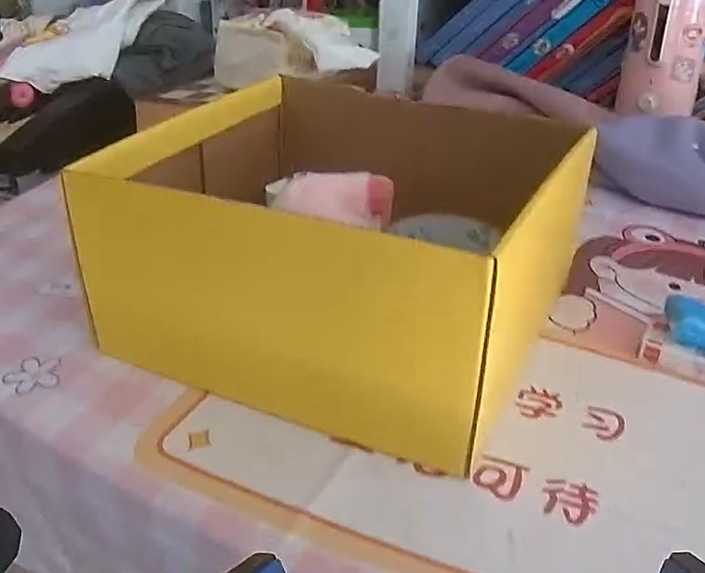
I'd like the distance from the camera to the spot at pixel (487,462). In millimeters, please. It's roughly 325 millimeters from the lens.
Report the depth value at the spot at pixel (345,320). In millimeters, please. It's about 301 millimeters away.
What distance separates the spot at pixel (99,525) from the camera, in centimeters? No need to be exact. 34 centimeters.
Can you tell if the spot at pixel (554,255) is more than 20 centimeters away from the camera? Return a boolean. true
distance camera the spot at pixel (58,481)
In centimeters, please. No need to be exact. Around 35 centimeters.
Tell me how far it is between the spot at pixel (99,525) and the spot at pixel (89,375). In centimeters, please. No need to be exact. My estimate is 9 centimeters.
